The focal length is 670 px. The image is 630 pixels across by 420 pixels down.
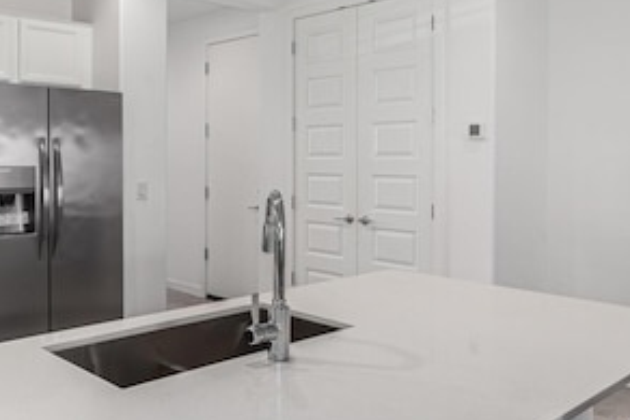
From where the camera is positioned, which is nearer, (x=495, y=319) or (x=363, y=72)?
(x=495, y=319)

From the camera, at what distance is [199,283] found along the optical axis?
20.5 ft

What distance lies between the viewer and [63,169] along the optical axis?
136 inches

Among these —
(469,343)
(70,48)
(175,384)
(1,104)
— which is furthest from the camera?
(70,48)

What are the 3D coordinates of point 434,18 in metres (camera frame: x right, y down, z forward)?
(0.71, -1.17, 4.12)

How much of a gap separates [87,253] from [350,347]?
2.30 metres

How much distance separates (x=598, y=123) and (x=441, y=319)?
8.78 ft

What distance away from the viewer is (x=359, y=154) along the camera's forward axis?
4611mm

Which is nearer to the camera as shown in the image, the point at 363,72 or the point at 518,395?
the point at 518,395

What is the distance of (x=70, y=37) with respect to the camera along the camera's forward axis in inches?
154

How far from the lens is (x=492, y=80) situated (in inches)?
154

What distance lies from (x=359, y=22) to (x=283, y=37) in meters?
0.72

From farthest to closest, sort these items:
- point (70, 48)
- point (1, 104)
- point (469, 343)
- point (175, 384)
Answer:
1. point (70, 48)
2. point (1, 104)
3. point (469, 343)
4. point (175, 384)

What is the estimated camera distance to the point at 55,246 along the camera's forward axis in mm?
3436

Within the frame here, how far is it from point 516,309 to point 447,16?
236 centimetres

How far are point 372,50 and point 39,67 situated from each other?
213cm

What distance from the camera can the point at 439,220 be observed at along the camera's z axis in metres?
4.21

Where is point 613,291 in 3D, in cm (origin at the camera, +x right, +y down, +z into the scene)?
(170, 46, 425)

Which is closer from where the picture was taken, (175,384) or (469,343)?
(175,384)

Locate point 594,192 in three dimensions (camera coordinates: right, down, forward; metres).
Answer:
(1.62, -0.12, 4.26)

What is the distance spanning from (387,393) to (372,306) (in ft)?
2.39

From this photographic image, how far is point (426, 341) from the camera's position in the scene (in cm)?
181

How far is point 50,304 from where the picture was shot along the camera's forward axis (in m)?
3.45
